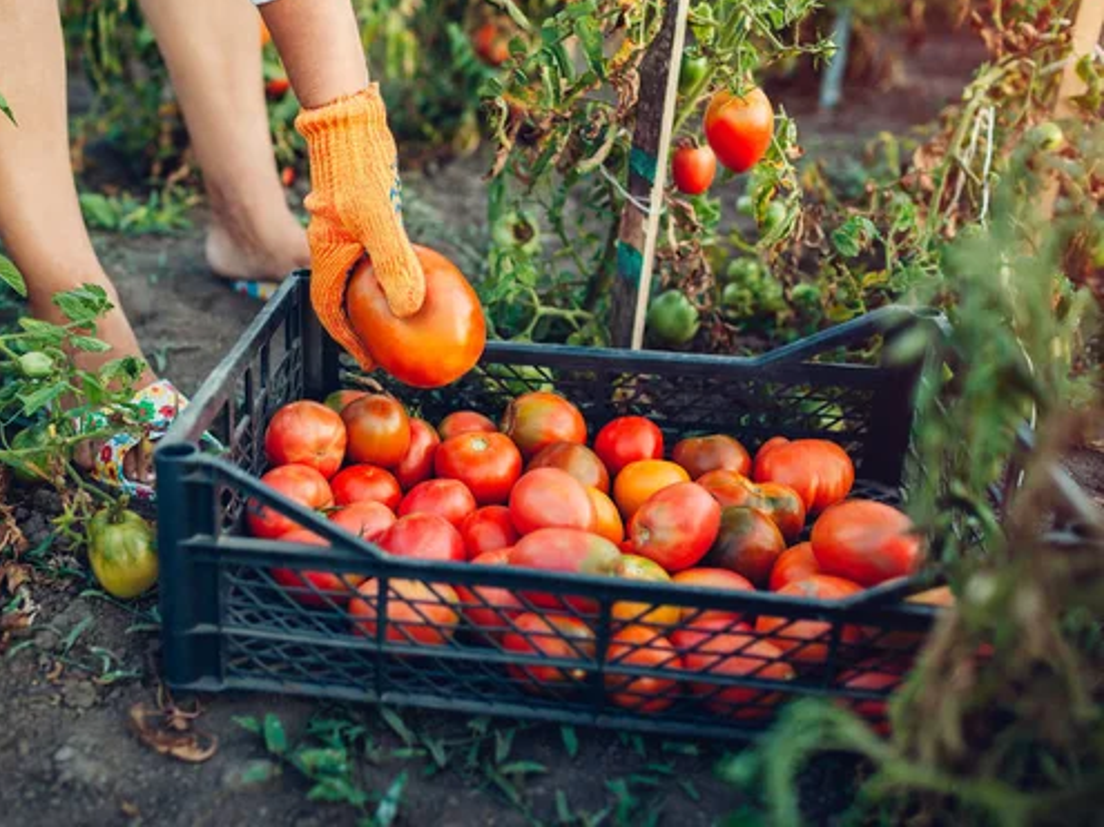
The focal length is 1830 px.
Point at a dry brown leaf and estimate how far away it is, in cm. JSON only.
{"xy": [170, 736], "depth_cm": 118.0}
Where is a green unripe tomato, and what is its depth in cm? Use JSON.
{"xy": [121, 553], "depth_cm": 128.0}
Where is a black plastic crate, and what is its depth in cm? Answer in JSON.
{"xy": [545, 669], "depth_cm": 116.8}
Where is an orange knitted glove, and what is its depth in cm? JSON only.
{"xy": [355, 212], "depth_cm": 129.2}
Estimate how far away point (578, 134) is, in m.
1.541
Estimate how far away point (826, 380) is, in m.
1.394
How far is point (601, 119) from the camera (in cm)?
149.5
